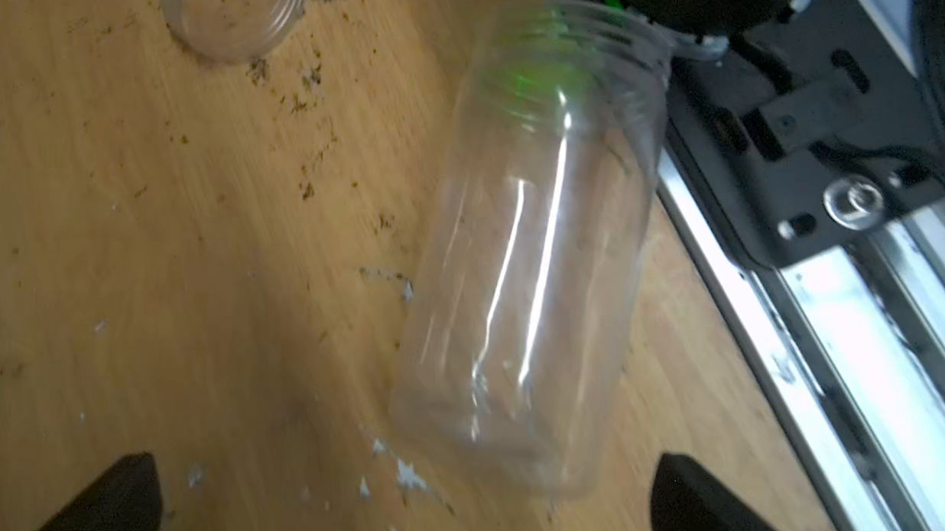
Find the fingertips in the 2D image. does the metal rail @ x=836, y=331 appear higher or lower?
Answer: Higher.
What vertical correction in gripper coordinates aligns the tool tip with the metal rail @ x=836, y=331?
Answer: 1.0 in down.
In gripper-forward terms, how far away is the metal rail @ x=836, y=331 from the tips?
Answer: Roughly 2.6 in.
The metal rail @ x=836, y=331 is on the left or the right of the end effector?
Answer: Right.
